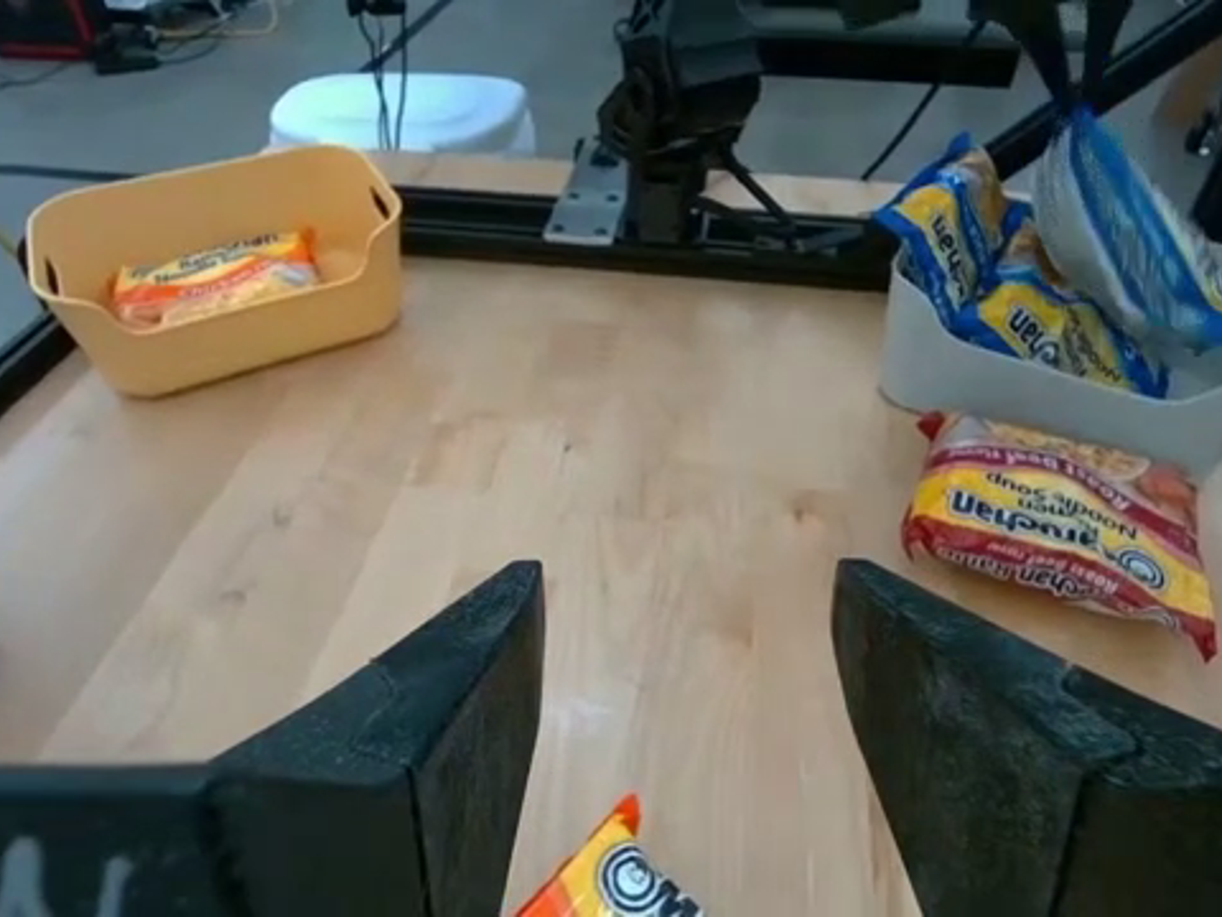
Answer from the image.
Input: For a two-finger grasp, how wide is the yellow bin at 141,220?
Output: To fit around the yellow bin at 141,220, the fingers should spread 18.7 cm.
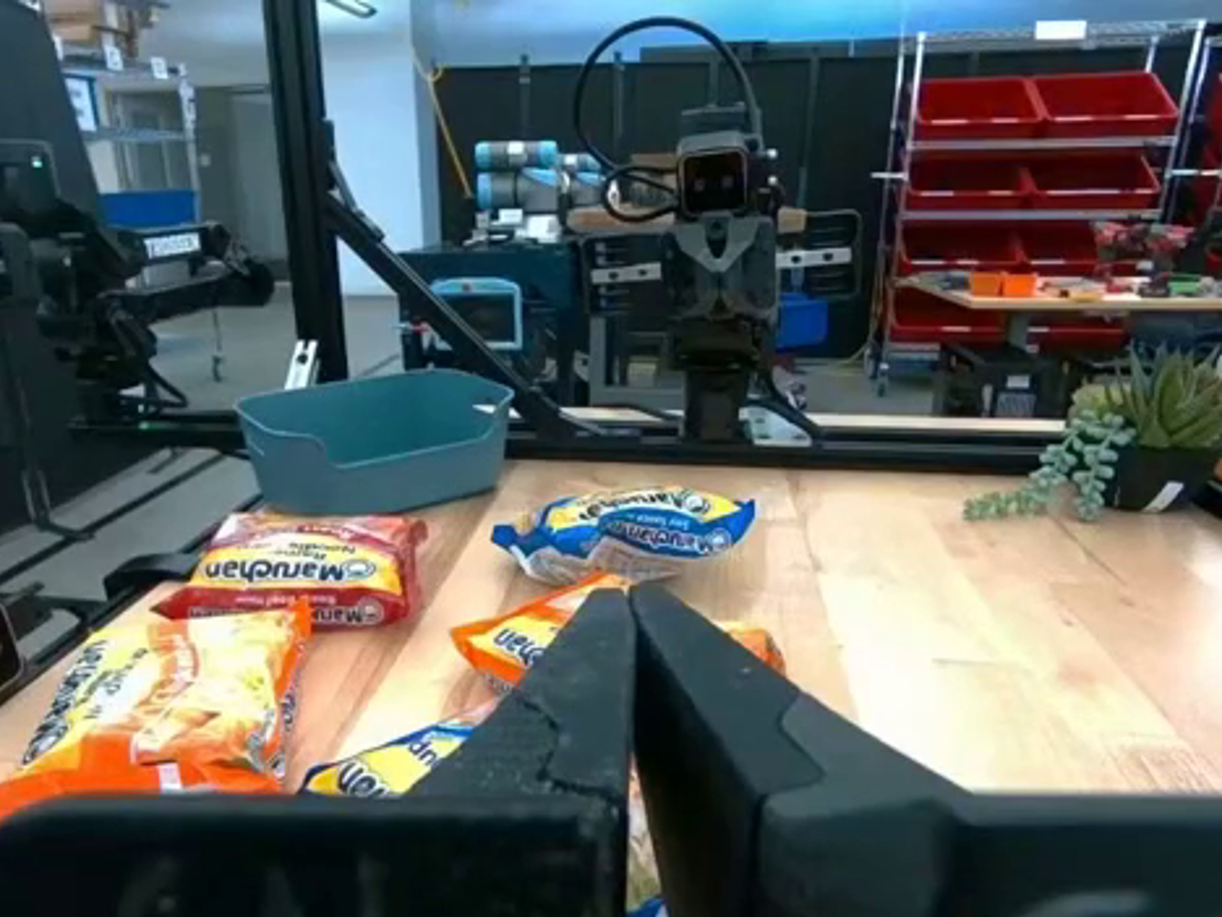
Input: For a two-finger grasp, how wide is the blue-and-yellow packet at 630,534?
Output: To fit around the blue-and-yellow packet at 630,534, the fingers should spread 4.9 cm.
